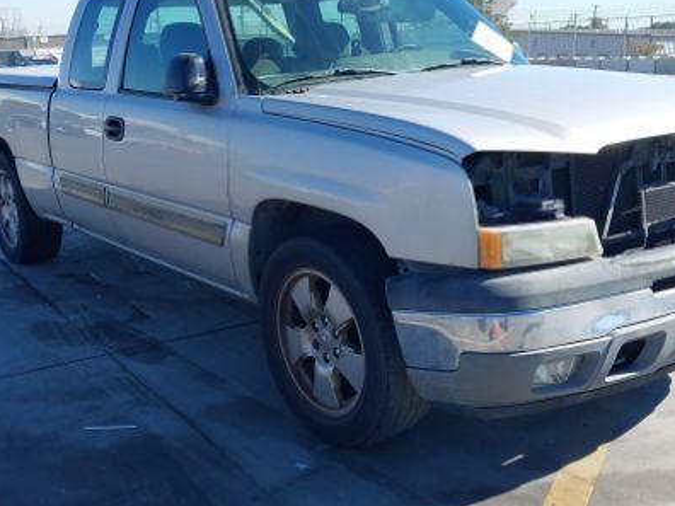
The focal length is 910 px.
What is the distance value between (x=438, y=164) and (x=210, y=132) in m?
1.48

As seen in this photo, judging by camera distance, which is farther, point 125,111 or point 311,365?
point 125,111

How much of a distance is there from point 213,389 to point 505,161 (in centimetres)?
201

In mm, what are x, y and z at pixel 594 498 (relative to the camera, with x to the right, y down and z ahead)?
(935, 893, 3355)

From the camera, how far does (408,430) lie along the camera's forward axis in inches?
153

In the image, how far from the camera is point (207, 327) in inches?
209

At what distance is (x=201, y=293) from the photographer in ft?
19.6

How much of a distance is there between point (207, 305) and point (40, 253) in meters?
1.82

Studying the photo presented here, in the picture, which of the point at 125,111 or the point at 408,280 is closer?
the point at 408,280

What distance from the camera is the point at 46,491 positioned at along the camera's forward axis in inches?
138

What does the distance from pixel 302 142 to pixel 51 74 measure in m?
3.30

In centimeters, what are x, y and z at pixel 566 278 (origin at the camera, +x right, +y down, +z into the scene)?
(75, 8, 297)

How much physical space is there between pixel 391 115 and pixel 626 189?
907 millimetres

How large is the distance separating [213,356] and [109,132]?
136 cm

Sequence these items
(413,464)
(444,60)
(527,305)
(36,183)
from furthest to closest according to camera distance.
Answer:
(36,183)
(444,60)
(413,464)
(527,305)

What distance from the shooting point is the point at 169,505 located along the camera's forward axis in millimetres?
3376

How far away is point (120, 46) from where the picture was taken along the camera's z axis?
506 cm

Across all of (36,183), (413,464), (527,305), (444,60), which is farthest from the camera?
(36,183)

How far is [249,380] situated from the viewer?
4513 millimetres

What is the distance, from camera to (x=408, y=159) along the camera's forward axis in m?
3.11

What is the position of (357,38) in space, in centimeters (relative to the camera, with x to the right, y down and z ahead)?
(10, -105, 442)

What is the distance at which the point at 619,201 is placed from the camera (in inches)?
131
